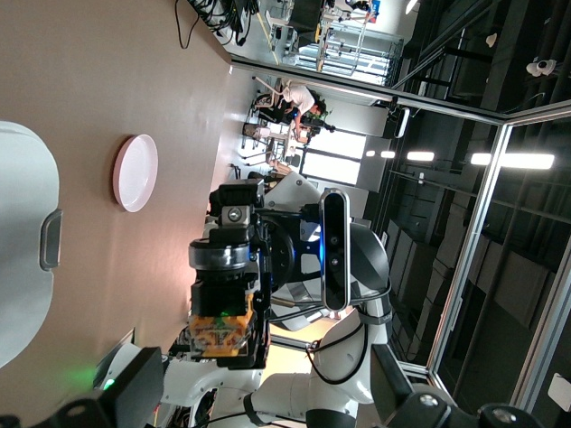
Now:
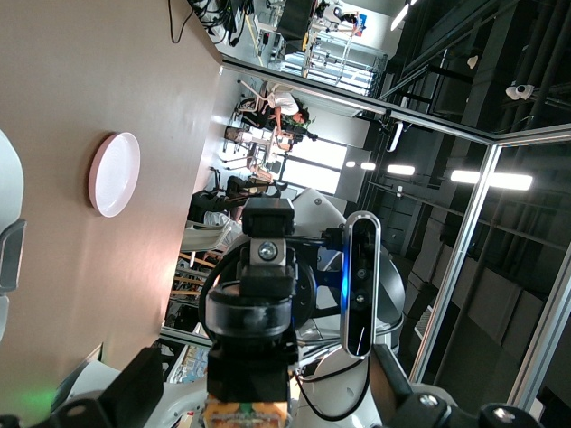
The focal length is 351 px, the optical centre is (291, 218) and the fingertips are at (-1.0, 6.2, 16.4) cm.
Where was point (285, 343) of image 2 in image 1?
[245, 275]
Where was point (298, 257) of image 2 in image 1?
[277, 227]
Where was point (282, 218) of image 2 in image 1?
[248, 191]
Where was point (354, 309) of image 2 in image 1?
[329, 270]
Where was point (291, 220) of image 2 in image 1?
[255, 192]
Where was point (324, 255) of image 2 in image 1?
[307, 228]
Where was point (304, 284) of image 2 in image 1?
[282, 249]
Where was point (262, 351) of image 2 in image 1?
[227, 280]
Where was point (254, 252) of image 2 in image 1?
[224, 215]
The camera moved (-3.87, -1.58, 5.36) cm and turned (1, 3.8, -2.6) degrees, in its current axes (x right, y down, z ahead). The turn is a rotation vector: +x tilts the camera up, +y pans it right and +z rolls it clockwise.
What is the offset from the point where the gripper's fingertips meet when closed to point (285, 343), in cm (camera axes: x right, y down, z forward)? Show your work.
Match in image 1: (245, 275)
Lens distortion: small
With the camera's turn undone = (245, 275) rotated by (-1, -3.8, 2.6) degrees = (218, 279)
Shift in x = 218 - 285 = -67 px
Pixels from centre = 218 - 291 = -73 px
Depth = (focal length · move right - pixels from centre · move ahead) / shift = (351 · (-3.87) - (-73) · 5.36) / (-67) = (-1358.37 - (-391.28)) / (-67) = -967.09 / (-67) = 14.4 cm
Right of the camera = (x - centre x) · depth / focal length = (285 - 291) · 14.4 / 351 = -0.2 cm
Down from the camera = (y - centre y) · depth / focal length = (343 - 218) · 14.4 / 351 = 5.1 cm
Offset = (right, down, depth) - fingertips = (-0.2, 5.1, 14.4) - (-1.0, 6.2, 16.4) = (0.8, -1.1, -2.0) cm
Is that point where the fingertips would close? maybe
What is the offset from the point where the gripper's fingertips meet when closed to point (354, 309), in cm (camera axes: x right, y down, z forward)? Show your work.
Match in image 1: (329, 270)
Lens distortion: small
With the camera's turn undone = (329, 270) rotated by (-1, -3.8, 2.6) degrees = (303, 277)
Shift in x = 303 - 354 = -51 px
Pixels from centre = 303 - 291 = 12 px
Depth = (focal length · move right - pixels from centre · move ahead) / shift = (351 · (-3.87) - 12 · 5.36) / (-51) = (-1358.37 - 64.32) / (-51) = -1422.69 / (-51) = 27.9 cm
Right of the camera = (x - centre x) · depth / focal length = (354 - 291) · 27.9 / 351 = 5.0 cm
Down from the camera = (y - centre y) · depth / focal length = (309 - 218) · 27.9 / 351 = 7.2 cm
Offset = (right, down, depth) - fingertips = (5.0, 7.2, 27.9) - (-1.0, 6.2, 16.4) = (6.0, 1.0, 11.5) cm
Is that point where the fingertips would close? no
